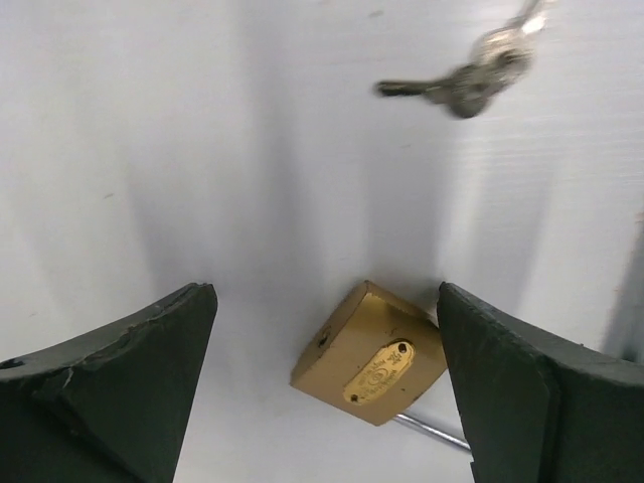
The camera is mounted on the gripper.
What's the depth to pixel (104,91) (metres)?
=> 0.120
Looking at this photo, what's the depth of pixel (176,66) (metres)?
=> 0.116
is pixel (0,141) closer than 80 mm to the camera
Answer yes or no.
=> no
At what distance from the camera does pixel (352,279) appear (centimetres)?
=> 14.8
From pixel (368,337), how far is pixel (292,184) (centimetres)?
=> 6.1
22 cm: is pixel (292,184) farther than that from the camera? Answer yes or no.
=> no
